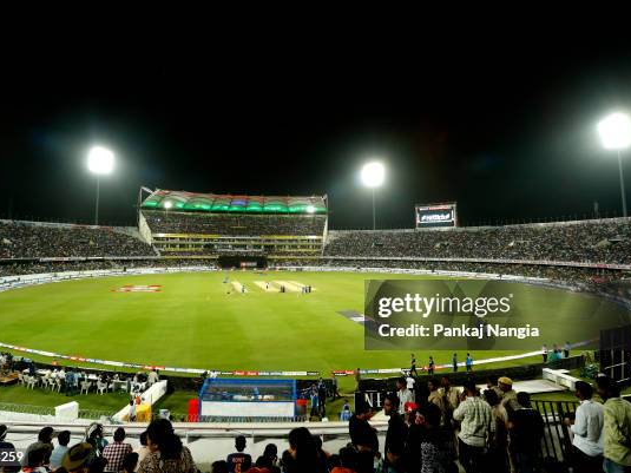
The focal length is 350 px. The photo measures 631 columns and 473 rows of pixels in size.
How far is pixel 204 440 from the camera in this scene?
8.29 metres

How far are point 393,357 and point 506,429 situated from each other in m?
16.4

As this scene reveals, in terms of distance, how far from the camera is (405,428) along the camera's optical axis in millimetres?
5133

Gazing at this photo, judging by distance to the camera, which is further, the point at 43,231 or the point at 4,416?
the point at 43,231

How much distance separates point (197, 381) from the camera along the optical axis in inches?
634

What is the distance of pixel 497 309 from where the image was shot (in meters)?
19.4

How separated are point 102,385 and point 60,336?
37.1 feet

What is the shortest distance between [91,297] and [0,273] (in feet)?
89.0

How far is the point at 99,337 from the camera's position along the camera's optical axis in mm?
23999

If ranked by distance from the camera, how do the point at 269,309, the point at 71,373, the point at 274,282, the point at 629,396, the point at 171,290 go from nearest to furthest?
the point at 629,396 < the point at 71,373 < the point at 269,309 < the point at 171,290 < the point at 274,282

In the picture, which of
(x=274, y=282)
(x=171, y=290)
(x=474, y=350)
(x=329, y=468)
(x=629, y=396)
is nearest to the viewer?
(x=329, y=468)

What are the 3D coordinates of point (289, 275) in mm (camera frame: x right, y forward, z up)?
(-5710, 75683, -8412)

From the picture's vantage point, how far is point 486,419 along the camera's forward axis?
19.1 ft

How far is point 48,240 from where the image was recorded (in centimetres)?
7109

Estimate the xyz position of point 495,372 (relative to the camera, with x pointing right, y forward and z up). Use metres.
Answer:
(8.52, 17.21, -6.45)

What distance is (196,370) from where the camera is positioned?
1810 centimetres

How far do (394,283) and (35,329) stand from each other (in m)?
43.3

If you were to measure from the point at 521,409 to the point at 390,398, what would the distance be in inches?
82.9

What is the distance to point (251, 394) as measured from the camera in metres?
13.1

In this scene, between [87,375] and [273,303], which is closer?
[87,375]

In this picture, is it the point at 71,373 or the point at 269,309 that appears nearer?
the point at 71,373

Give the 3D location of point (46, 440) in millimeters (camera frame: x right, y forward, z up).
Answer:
(-4314, 5469, -3273)

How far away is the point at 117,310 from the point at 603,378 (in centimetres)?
3649
